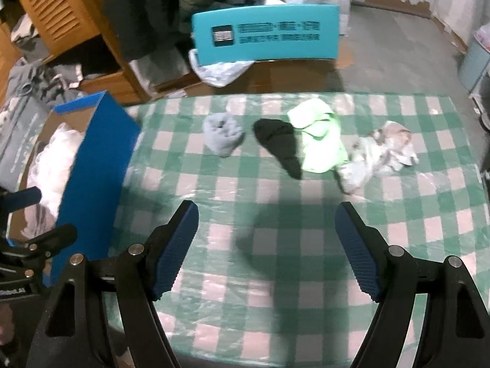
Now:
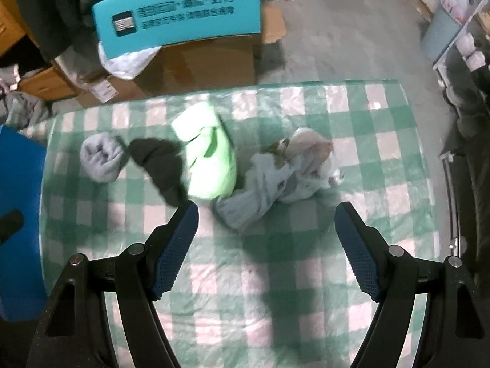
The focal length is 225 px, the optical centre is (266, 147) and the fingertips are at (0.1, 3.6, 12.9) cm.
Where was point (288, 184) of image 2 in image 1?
[385, 157]
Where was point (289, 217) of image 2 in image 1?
[381, 188]
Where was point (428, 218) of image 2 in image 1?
[479, 193]
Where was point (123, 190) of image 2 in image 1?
[236, 165]
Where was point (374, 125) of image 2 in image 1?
[434, 125]
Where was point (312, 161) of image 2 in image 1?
[399, 143]
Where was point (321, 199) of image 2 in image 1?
[402, 176]
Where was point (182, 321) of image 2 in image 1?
[286, 283]
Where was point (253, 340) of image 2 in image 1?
[352, 299]
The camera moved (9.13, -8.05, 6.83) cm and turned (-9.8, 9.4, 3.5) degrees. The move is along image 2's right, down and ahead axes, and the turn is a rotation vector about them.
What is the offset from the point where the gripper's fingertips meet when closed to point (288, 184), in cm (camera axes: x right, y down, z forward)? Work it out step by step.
Match in image 1: (385, 157)
Lens distortion: large, but it has little effect on this depth
Without the rotation = (385, 157) rotated by (9.8, -9.4, -3.5) degrees = (341, 113)
Shift in y = 113 − 184 = -71 px
Pixels from centre = 113 − 147 = -34 px
Depth = (focal length × move down − pixels from centre × move ahead) ÷ shift = (225 × (-8.05) − (-34) × 6.83) ÷ (-71) = (-1811.25 − (-232.22)) ÷ (-71) = -1579.03 ÷ (-71) = 22.2 cm
Right of the camera = (x − centre x) × depth ÷ focal length = (288 − 266) × 22.2 ÷ 225 = 2.2 cm
Down from the camera = (y − centre y) × depth ÷ focal length = (184 − 147) × 22.2 ÷ 225 = 3.7 cm
From the fingertips = (right, down, depth) − fingertips = (2.2, 3.7, 22.2) − (0.1, 3.6, 12.9) = (2.1, 0.1, 9.3) cm
Would the fingertips close on that exact spot? no
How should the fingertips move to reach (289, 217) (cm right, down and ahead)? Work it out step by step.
Match in image 1: (381, 188)
Lens distortion: large, but it has little effect on this depth
Without the rotation = (381, 188) rotated by (9.8, -9.4, -3.5) degrees = (337, 142)
Shift in y = 142 − 217 = -75 px
Pixels from centre = 142 − 147 = -5 px
Depth = (focal length × move down − pixels from centre × move ahead) ÷ shift = (225 × (-8.05) − (-5) × 6.83) ÷ (-75) = (-1811.25 − (-34.15)) ÷ (-75) = -1777.1 ÷ (-75) = 23.7 cm
Right of the camera ≈ 2.6 cm
Down from the camera ≈ 7.6 cm
From the fingertips = (right, down, depth) − fingertips = (2.6, 7.6, 23.7) − (0.1, 3.6, 12.9) = (2.5, 4.0, 10.8) cm
Would the fingertips close on that exact spot? no
